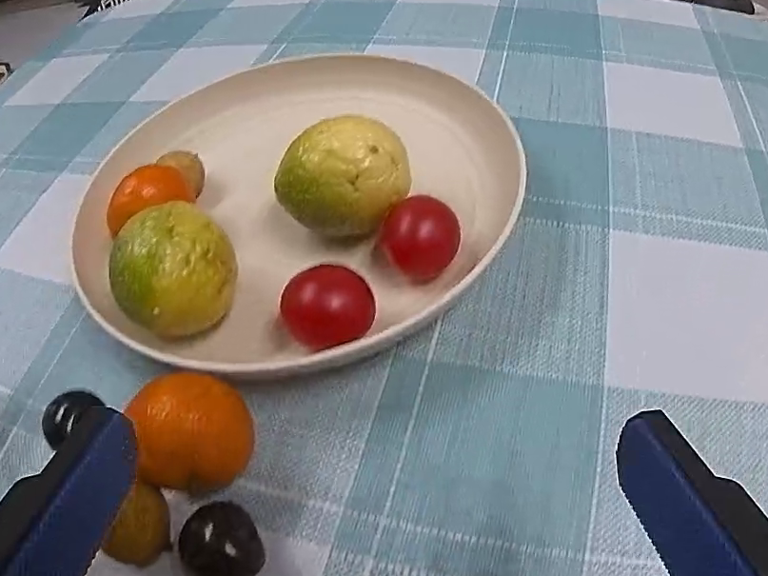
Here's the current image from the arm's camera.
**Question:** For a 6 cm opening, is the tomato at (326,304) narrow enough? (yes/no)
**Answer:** Yes

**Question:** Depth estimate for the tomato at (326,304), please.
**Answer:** 18.5 cm

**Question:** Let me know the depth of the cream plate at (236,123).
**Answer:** 30.5 cm

